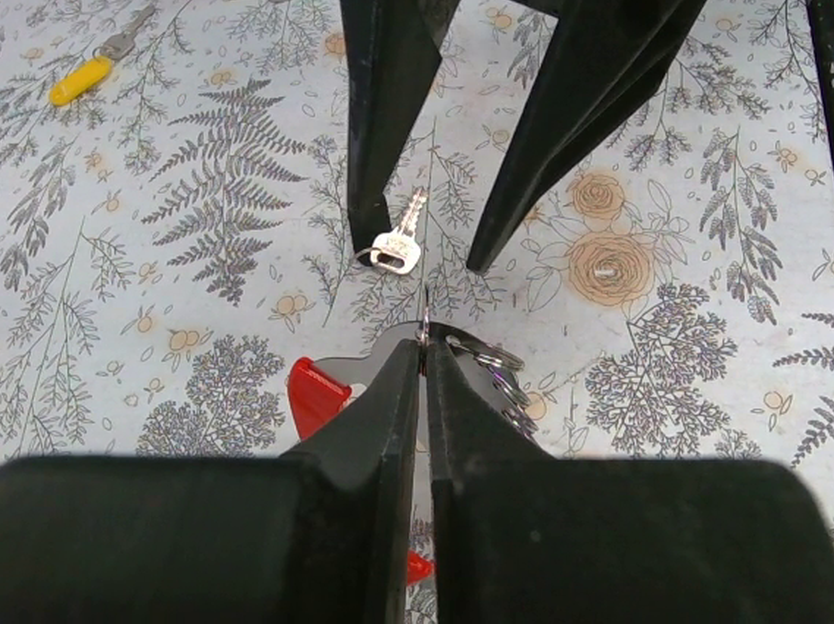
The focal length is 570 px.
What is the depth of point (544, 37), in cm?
34.4
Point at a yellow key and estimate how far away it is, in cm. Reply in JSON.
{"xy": [90, 73], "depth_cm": 38.6}
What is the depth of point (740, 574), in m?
0.03
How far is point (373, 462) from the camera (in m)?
0.07
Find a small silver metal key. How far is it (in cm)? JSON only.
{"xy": [116, 46], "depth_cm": 40.0}
